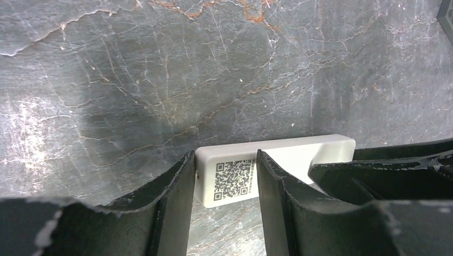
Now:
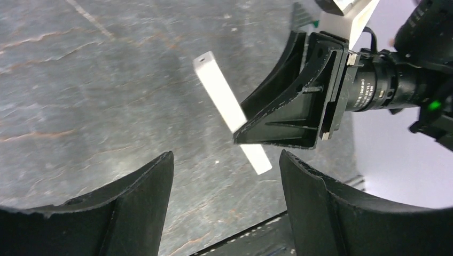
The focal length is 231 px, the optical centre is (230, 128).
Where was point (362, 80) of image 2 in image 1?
out of view
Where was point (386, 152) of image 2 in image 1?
out of view
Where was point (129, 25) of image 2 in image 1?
out of view
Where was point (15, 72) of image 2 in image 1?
out of view
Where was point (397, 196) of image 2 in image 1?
out of view
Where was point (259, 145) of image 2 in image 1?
moved
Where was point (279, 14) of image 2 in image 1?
out of view
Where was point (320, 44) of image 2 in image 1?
moved
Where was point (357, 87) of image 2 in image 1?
out of view
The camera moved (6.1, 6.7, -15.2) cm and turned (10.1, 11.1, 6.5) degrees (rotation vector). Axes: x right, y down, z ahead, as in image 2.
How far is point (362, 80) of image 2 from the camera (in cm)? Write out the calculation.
Match in image 1: out of view, so can't triangulate
Depth by eye: about 20.6 cm
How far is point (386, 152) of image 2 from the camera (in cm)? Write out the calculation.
Match in image 1: out of view, so can't triangulate
Depth by eye: about 69.6 cm
